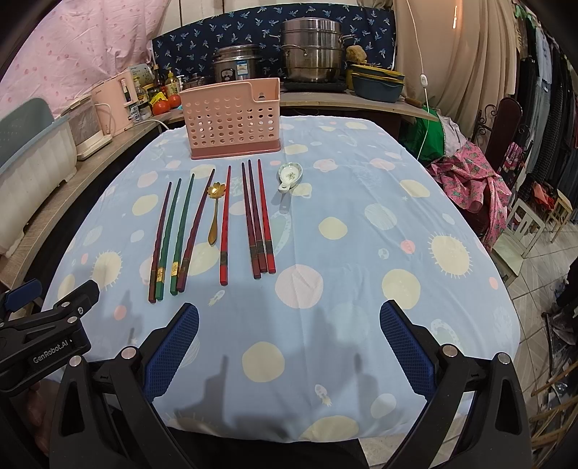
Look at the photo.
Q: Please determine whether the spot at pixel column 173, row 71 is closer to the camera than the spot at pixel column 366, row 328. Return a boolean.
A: false
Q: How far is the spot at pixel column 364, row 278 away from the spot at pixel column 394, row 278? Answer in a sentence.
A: The spot at pixel column 394, row 278 lies at a distance from the spot at pixel column 364, row 278 of about 0.033 m.
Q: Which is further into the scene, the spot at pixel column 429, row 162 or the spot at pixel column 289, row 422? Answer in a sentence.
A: Between the spot at pixel column 429, row 162 and the spot at pixel column 289, row 422, the more distant from the lens is the spot at pixel column 429, row 162.
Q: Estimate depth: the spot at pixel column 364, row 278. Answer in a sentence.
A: Seen from the camera, the spot at pixel column 364, row 278 lies at a depth of 0.214 m.
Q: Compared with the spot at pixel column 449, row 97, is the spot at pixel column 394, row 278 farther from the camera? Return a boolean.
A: false
